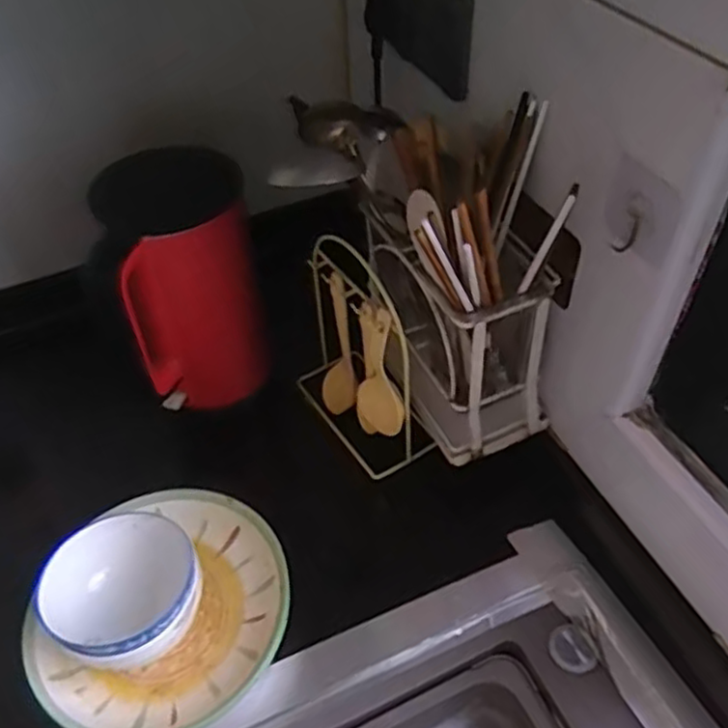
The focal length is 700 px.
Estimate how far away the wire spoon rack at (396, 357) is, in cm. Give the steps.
Edges: (319, 236), (385, 478)
True size ≈ 23.9 cm
Size in the image = sqrt((385 - 319)^2 + (478 - 236)^2) = 251 px
Depth = focal length * true size / size in the image = 700 * 23.9 / 251 = 66.7 cm
